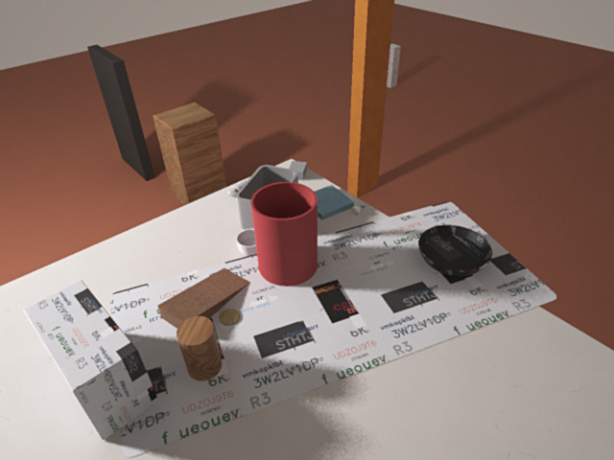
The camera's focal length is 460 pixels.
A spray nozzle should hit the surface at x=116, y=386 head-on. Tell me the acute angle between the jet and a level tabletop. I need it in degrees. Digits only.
0

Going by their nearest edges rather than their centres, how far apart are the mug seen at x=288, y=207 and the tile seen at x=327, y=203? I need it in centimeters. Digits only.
5.0

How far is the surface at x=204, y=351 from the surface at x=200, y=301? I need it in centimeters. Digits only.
10.8

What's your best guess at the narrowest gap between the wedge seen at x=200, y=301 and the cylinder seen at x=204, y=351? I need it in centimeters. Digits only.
3.0

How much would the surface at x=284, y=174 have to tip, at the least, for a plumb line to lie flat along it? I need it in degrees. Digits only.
1

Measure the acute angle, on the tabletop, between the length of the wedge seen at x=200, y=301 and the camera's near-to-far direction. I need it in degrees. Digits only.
37

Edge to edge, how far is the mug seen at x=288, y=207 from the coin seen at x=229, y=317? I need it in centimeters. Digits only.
6.3

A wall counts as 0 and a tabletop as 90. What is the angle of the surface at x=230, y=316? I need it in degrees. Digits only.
90

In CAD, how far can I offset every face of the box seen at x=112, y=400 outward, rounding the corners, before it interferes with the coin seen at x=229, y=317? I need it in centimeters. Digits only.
10.8

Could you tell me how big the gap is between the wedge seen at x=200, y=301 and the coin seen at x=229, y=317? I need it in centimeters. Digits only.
0.7

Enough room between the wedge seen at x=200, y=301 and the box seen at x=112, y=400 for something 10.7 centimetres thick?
No

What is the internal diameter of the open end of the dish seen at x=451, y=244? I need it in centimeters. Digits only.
9.7

